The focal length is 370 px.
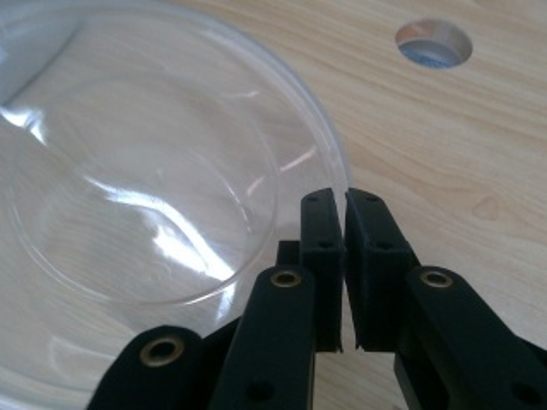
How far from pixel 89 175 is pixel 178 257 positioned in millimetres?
69

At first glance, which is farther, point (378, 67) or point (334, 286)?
point (378, 67)

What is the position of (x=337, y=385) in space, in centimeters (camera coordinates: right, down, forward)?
(2.5, 7.0, 14.3)

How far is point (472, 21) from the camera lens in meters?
0.243

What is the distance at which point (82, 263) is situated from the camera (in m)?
0.176

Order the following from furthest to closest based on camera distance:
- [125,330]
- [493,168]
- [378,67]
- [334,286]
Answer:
1. [378,67]
2. [493,168]
3. [125,330]
4. [334,286]

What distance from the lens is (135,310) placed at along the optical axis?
16.5cm

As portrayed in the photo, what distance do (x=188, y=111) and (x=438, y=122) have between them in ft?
0.460

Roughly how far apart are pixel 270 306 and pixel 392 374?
103mm

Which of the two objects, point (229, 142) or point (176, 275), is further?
point (229, 142)

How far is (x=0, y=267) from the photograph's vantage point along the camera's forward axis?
178 mm

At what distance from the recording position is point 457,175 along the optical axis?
0.608ft

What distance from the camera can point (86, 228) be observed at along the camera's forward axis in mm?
185

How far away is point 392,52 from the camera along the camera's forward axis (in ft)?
0.764

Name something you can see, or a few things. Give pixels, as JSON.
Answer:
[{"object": "clear round plastic bowl", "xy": [113, 212]}]

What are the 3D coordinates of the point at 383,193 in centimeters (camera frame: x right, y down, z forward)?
(5.5, -0.6, 18.3)

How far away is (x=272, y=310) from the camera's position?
6.4 centimetres

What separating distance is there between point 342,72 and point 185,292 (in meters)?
0.157
